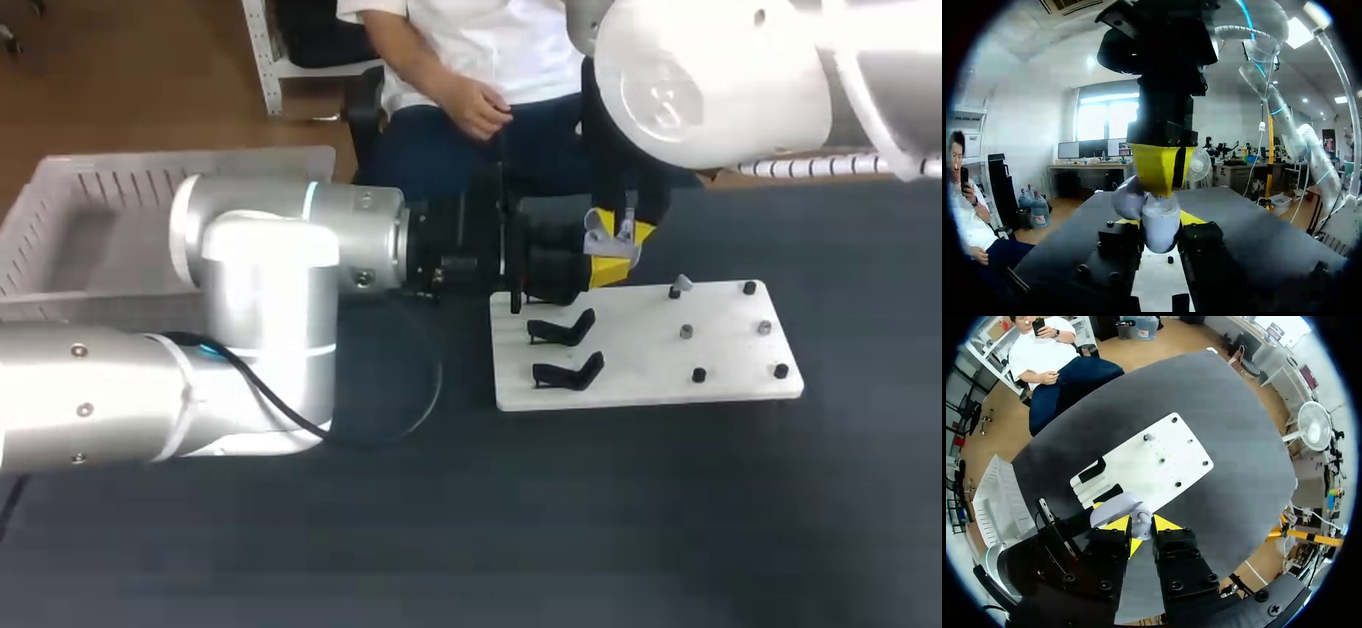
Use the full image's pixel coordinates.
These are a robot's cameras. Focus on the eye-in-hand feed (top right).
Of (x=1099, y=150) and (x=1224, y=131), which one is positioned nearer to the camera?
(x=1099, y=150)

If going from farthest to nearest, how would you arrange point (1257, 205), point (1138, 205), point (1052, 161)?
point (1052, 161), point (1257, 205), point (1138, 205)

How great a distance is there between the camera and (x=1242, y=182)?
1.403m

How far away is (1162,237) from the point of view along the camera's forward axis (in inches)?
3.19

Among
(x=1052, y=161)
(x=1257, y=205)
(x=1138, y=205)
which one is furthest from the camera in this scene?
(x=1052, y=161)

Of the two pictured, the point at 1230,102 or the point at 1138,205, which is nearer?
the point at 1138,205

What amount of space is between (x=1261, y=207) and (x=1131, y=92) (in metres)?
2.999

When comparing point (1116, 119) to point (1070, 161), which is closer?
point (1070, 161)

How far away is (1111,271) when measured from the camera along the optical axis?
0.048 meters

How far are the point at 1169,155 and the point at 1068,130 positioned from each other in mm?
3358

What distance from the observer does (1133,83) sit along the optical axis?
8.749 feet

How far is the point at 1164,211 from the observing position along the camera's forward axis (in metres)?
0.081

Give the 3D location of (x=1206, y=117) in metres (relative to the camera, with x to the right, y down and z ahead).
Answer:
(0.965, -0.857, 2.663)

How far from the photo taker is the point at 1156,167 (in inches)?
3.08

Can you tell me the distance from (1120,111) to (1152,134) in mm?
3027

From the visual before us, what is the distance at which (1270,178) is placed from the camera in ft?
2.505

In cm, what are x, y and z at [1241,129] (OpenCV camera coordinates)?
(183.2, -66.0, 265.0)

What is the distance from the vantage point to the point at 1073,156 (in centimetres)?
234.0

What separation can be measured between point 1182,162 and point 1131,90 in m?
3.053

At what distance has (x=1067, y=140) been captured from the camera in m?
2.602

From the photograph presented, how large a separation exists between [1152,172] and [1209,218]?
1.202ft

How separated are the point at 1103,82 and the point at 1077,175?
2.172 meters

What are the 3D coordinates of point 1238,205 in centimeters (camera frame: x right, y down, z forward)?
(28.7, 17.2, 42.4)
